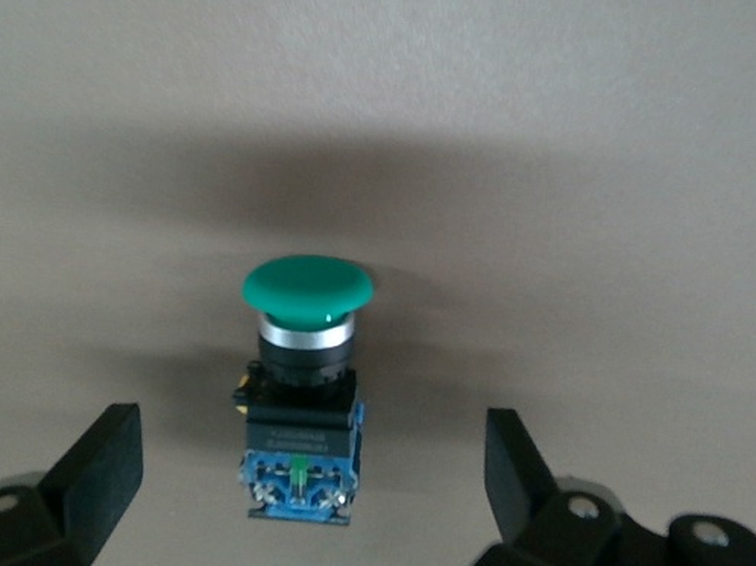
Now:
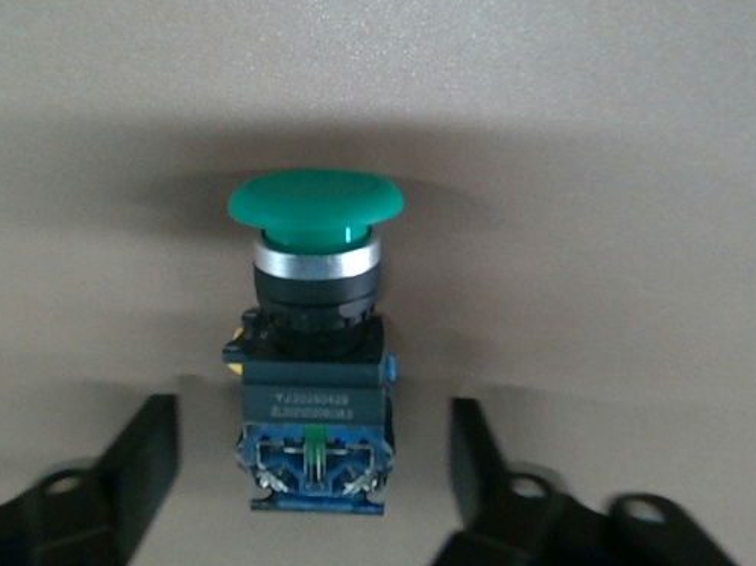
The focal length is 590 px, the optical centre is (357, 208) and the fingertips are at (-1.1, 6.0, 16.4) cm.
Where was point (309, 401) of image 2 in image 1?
[295, 437]
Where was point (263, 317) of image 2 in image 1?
[264, 370]
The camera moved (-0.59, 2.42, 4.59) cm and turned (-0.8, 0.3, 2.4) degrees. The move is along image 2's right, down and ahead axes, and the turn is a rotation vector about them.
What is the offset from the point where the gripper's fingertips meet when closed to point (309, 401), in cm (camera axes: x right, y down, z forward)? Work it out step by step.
In image 1: (295, 437)
Lens distortion: small
Corrected for the turn = (295, 437) rotated by (0.8, -0.3, -2.4) degrees = (302, 430)
Parallax in y = 430 - 401 = 29 px
Pixels from centre = 430 - 208 = 222 px
Depth = (focal length * move down - pixels from centre * move ahead) / parallax = (590 * 2.42 - 222 * 4.59) / 29 = (1427.8 - 1018.98) / 29 = 408.82 / 29 = 14.1 cm
Right of the camera = (x - centre x) * depth / focal length = (309 - 357) * 14.1 / 590 = -1.1 cm
Down from the camera = (y - centre y) * depth / focal length = (401 - 208) * 14.1 / 590 = 4.6 cm
From the fingertips = (right, down, depth) - fingertips = (-1.1, 4.6, 14.1) - (-1.1, 6.0, 16.4) = (0.0, -1.4, -2.3) cm
Would closing now pinch that exact spot? maybe
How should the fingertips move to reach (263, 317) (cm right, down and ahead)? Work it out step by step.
In image 1: (264, 370)
Lens distortion: small
Corrected for the turn = (264, 370) rotated by (0.8, -0.3, -2.4) degrees = (268, 365)
Parallax in y = 365 - 317 = 48 px
Pixels from centre = 365 - 208 = 157 px
Depth = (focal length * move down - pixels from centre * move ahead) / parallax = (590 * 2.42 - 157 * 4.59) / 48 = (1427.8 - 720.63) / 48 = 707.17 / 48 = 14.7 cm
Right of the camera = (x - centre x) * depth / focal length = (263 - 357) * 14.7 / 590 = -2.3 cm
Down from the camera = (y - centre y) * depth / focal length = (317 - 208) * 14.7 / 590 = 2.7 cm
From the fingertips = (right, down, depth) - fingertips = (-2.3, 2.7, 14.7) - (-1.1, 6.0, 16.4) = (-1.2, -3.3, -1.7) cm
Would closing now pinch that exact spot? no
